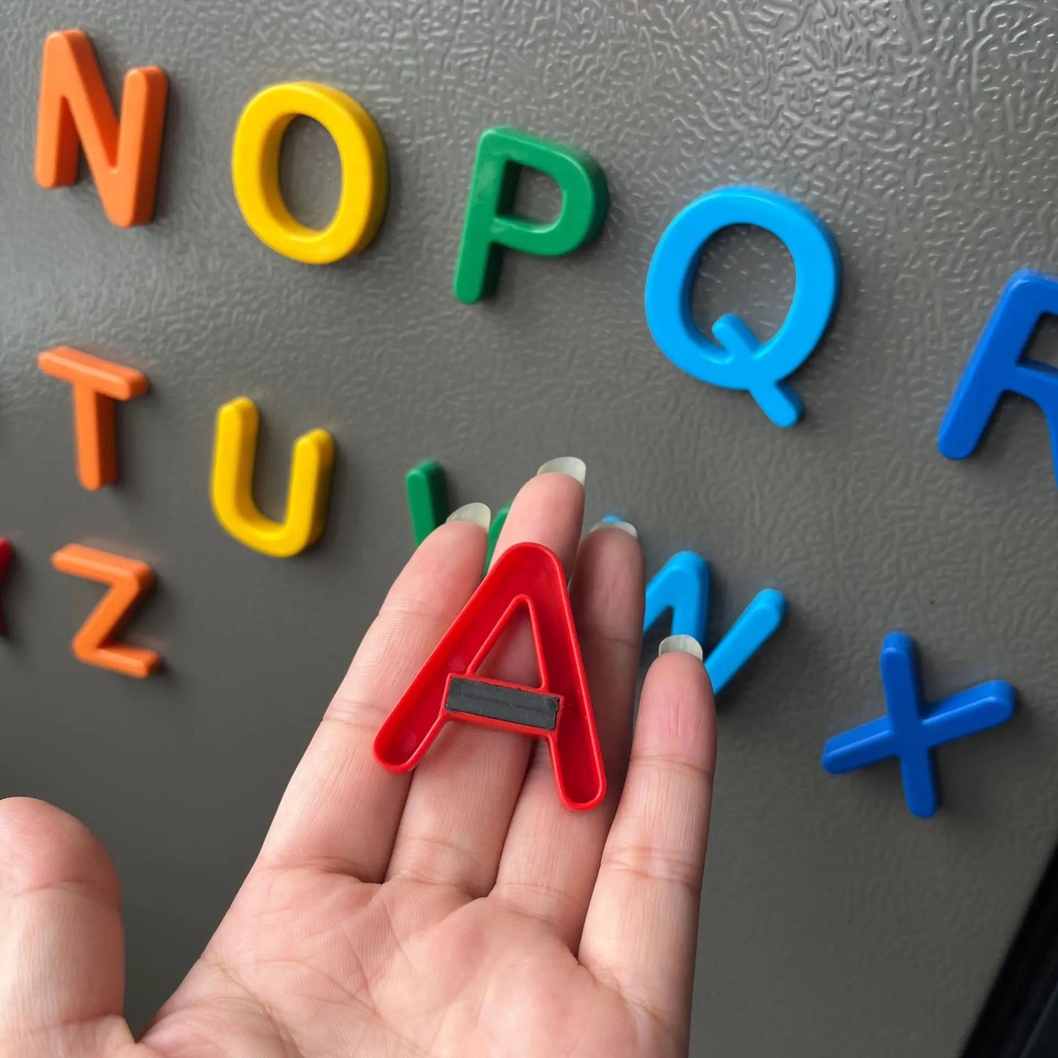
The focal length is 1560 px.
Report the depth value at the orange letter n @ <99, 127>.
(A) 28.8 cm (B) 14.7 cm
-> (A) 28.8 cm
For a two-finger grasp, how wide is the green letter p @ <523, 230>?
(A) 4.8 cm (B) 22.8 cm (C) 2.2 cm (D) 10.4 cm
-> (C) 2.2 cm
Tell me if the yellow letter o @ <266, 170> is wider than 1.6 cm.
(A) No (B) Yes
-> (B) Yes
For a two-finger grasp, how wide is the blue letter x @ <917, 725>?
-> 3.1 cm
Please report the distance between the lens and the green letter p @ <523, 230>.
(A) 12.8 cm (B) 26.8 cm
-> (B) 26.8 cm
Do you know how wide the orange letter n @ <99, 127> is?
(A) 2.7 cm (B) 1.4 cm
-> (A) 2.7 cm
